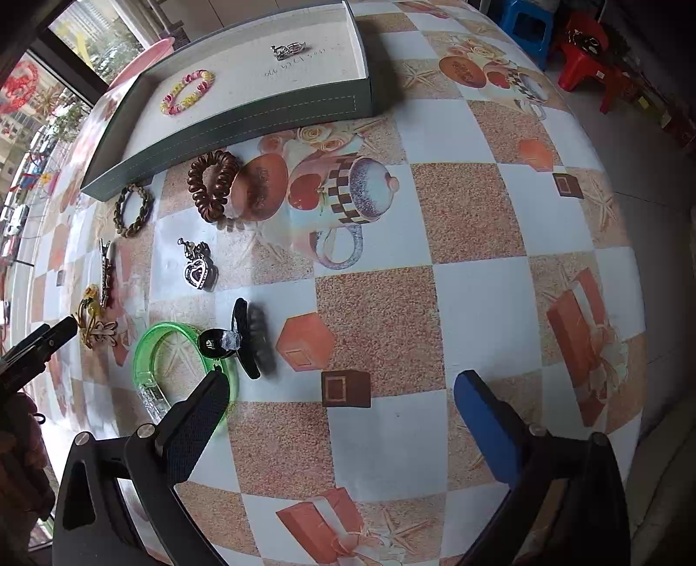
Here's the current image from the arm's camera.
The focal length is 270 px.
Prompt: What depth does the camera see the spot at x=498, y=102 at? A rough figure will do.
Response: 14 cm.

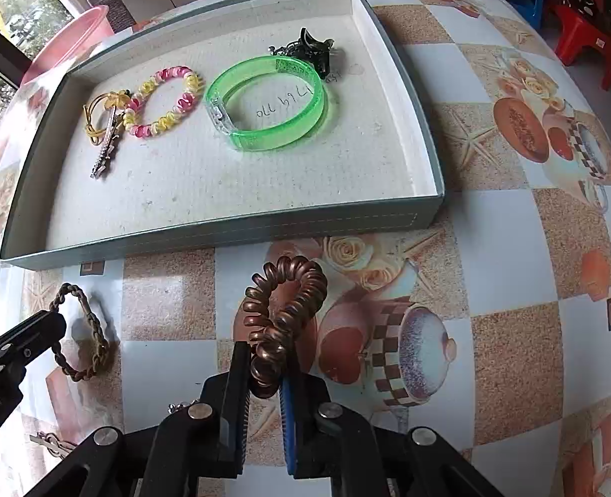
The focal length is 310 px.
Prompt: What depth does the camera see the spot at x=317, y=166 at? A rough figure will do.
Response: 16 cm.

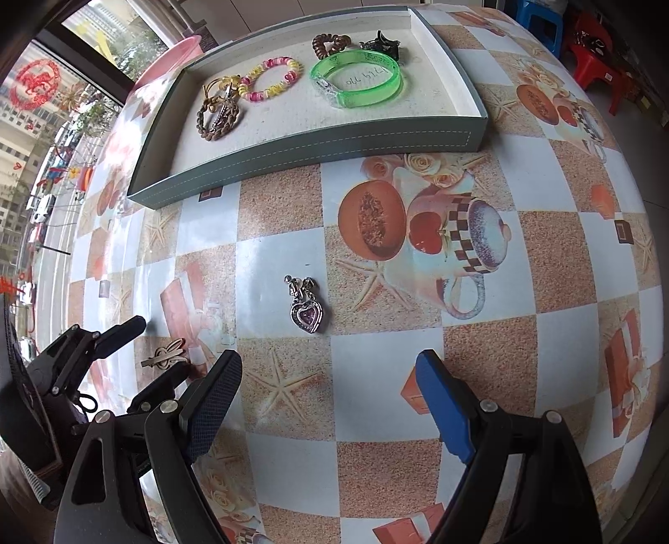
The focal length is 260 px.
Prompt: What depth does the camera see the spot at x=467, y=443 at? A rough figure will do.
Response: 6 cm.

